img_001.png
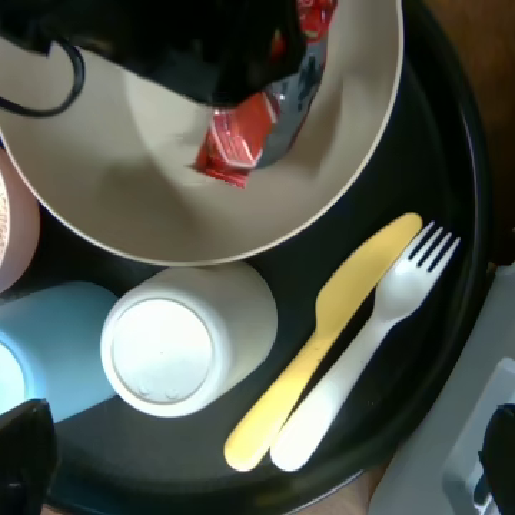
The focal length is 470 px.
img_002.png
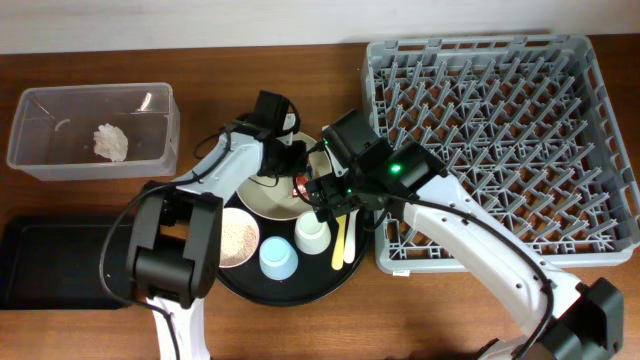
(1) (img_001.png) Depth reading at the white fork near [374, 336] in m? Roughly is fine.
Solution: 0.25 m
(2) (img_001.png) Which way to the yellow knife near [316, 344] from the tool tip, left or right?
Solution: right
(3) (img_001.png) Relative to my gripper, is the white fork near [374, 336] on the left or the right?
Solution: right
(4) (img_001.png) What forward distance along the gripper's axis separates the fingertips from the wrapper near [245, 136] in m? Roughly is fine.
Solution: 0.14 m
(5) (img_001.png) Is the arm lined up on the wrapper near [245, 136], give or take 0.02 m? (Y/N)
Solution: N
